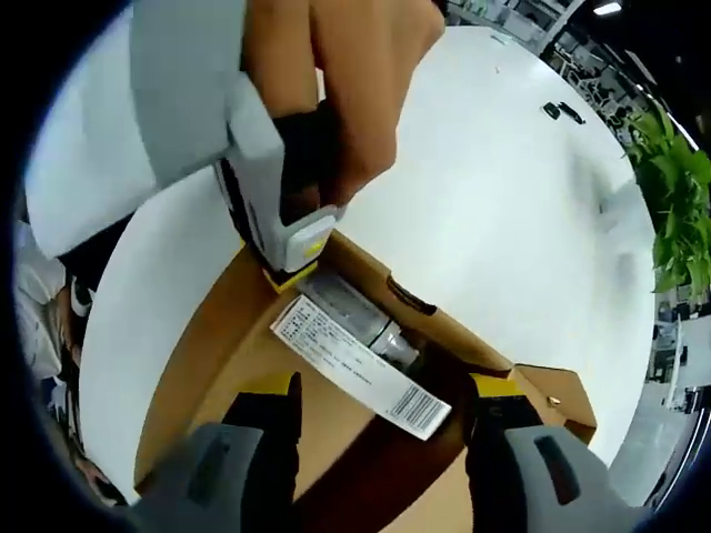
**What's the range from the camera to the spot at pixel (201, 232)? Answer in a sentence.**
From the lens, the spot at pixel (201, 232) is about 7.2 inches away.

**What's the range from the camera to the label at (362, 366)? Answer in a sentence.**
From the lens, the label at (362, 366) is about 4.8 inches away.

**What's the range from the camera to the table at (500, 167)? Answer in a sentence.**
From the lens, the table at (500, 167) is about 10.3 inches away.

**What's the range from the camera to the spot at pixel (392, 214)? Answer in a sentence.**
From the lens, the spot at pixel (392, 214) is about 8.5 inches away.

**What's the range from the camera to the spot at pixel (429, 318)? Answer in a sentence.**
From the lens, the spot at pixel (429, 318) is about 4.6 inches away.

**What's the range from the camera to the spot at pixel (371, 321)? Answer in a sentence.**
From the lens, the spot at pixel (371, 321) is about 6.4 inches away.

